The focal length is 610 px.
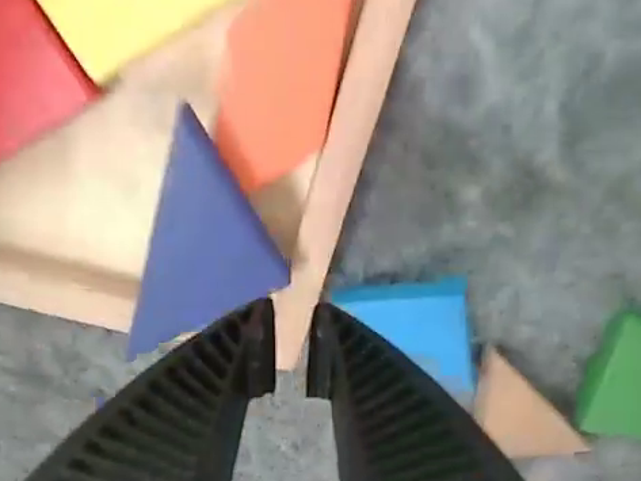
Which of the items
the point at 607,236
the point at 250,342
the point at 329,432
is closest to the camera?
the point at 250,342

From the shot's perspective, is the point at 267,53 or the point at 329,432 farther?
the point at 329,432

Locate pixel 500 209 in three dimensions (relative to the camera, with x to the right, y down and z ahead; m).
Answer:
(0.045, -0.008, 0.153)

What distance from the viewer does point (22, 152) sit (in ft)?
0.488

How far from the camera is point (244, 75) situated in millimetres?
134

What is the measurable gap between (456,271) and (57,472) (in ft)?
0.354

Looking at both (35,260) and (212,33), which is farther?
(35,260)

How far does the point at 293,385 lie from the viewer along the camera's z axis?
0.176 meters

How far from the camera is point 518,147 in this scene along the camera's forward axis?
14.6 centimetres

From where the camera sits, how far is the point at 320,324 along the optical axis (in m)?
0.122

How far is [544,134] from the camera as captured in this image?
0.145m

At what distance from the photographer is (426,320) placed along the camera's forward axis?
155mm

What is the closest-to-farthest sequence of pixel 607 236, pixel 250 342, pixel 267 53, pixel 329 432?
pixel 250 342, pixel 267 53, pixel 607 236, pixel 329 432

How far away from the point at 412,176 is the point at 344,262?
29 mm

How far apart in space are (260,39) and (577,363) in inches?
4.78

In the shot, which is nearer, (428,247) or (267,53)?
(267,53)

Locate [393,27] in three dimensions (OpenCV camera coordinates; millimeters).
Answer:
(16, -46, 130)

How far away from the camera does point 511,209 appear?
6.02 inches

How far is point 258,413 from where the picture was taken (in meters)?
0.180

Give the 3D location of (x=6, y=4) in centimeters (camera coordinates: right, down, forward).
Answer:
(-6.7, -5.0, 12.9)

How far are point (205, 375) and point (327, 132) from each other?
0.212ft

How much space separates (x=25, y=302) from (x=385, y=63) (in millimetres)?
109

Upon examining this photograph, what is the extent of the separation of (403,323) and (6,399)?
0.385ft
